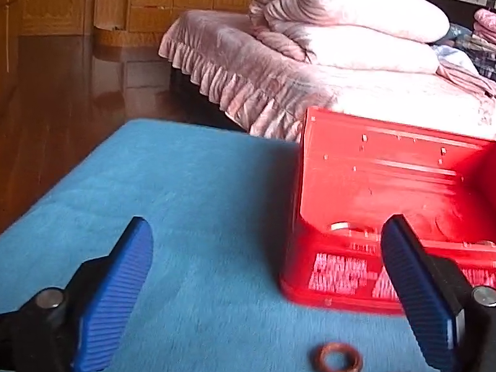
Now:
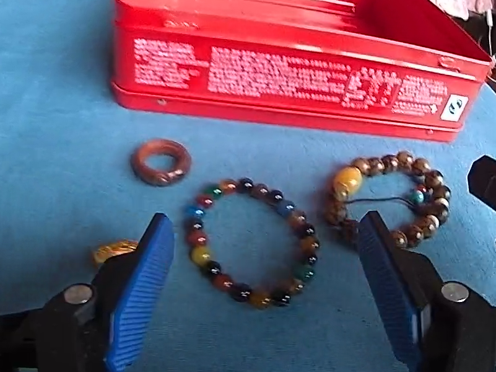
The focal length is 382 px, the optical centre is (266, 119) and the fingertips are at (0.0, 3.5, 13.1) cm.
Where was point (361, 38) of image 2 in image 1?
[495, 251]
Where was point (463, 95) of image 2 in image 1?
out of view
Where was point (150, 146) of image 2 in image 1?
[328, 347]
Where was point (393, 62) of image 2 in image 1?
out of view
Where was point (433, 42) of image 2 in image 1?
out of view
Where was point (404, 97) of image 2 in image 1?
out of view
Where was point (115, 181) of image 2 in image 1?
out of view
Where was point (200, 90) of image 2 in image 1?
[366, 296]
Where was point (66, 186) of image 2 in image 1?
out of view
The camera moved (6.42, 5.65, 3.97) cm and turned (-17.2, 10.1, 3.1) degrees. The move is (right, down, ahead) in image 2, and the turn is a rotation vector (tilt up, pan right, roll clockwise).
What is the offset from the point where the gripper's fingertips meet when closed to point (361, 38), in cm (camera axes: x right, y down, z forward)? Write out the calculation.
In image 1: (495, 251)
Lens distortion: too large to triangulate
Depth ~ 20.4 cm
Right of the camera ~ 5.3 cm
Down from the camera ~ -4.5 cm
From the fingertips = (right, down, depth) - fingertips = (5.3, -4.5, 20.4) - (0.0, 3.5, 13.1) = (5.3, -8.0, 7.3) cm
Would closing now pinch that exact spot? no
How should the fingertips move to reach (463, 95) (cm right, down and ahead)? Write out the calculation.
In image 1: out of view, so can't triangulate
Depth ~ 23.2 cm
Right of the camera ~ 13.3 cm
Down from the camera ~ -1.7 cm
From the fingertips = (right, down, depth) - fingertips = (13.3, -1.7, 23.2) - (0.0, 3.5, 13.1) = (13.3, -5.2, 10.1) cm
Would closing now pinch that exact spot? no
